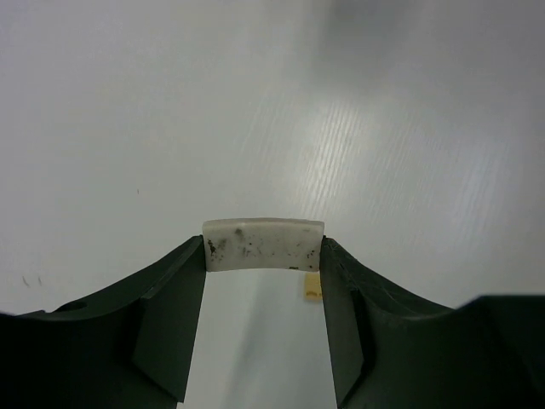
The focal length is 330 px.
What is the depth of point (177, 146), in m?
0.34
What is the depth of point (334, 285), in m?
0.11
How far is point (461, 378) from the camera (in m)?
0.04
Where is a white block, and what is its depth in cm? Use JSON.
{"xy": [264, 243], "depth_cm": 14.0}
